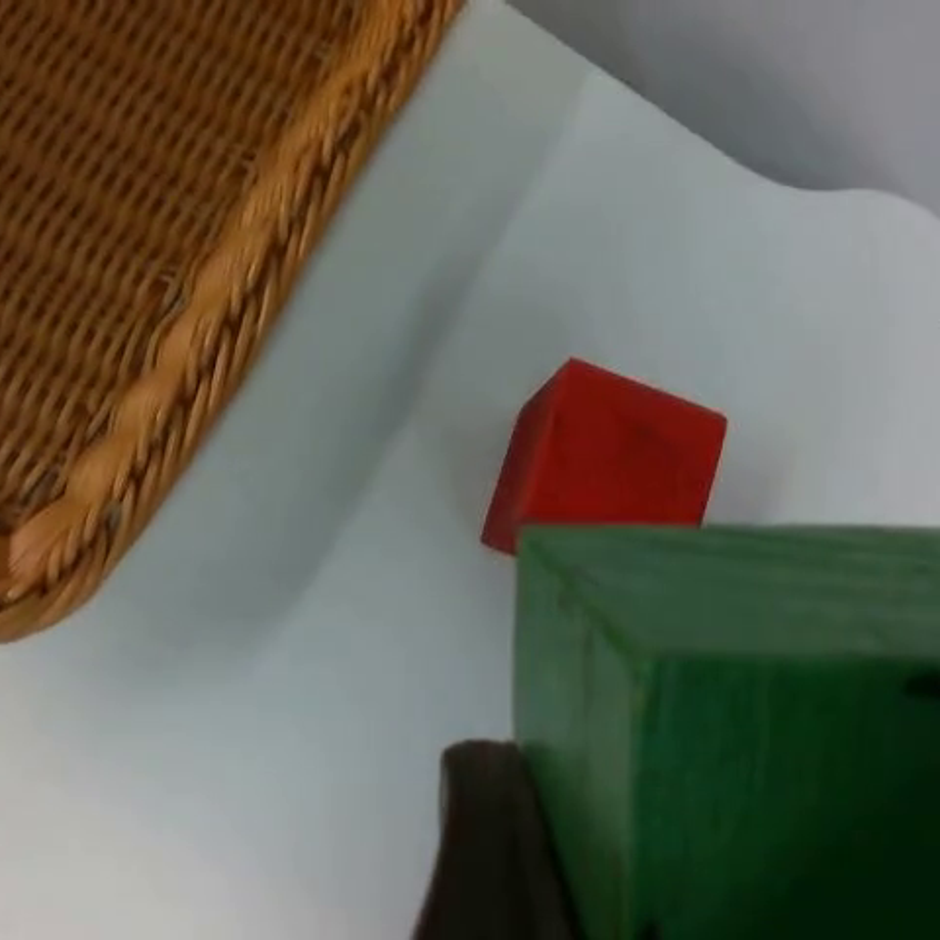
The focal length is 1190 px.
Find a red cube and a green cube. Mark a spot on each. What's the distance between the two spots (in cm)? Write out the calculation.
Red cube: pixel (608, 449), depth ≈ 33.6 cm
Green cube: pixel (731, 690), depth ≈ 7.6 cm
Gap in the image plane ≈ 6.2 cm
Depth gap = 33.6 - 7.6 = 26.0 cm
Total distance = √(gap in the image plane² + depth gap²) = √(6.2² + 26.0²) = 26.7 cm
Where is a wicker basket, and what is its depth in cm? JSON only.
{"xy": [2, 235], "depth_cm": 36.7}
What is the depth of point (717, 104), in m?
0.446
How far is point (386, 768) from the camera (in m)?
0.355
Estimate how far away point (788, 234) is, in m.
0.420
